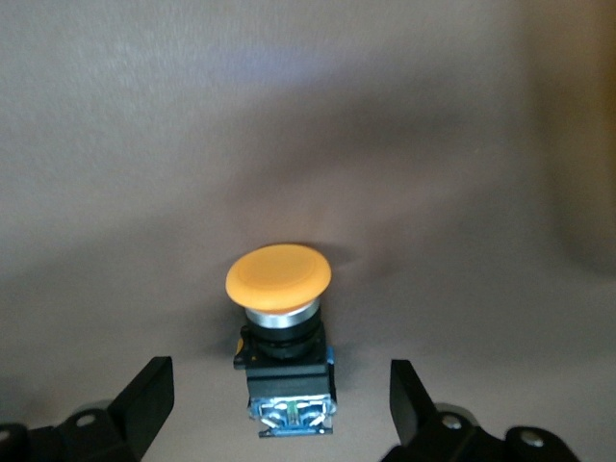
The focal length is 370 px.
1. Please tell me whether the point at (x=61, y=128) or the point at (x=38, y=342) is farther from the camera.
The point at (x=38, y=342).
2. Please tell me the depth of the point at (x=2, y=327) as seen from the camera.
16.9 cm.
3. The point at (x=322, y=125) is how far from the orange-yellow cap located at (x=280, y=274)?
5.7 cm.
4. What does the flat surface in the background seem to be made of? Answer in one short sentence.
It seems to be made of brushed metal.
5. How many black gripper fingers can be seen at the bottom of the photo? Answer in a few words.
Two gripper fingers.
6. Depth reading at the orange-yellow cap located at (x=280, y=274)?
13.8 cm.
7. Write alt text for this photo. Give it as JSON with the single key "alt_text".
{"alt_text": "A push button with a rounded yellow-orange top and a black body on a grey surface, between two black gripper fingers."}
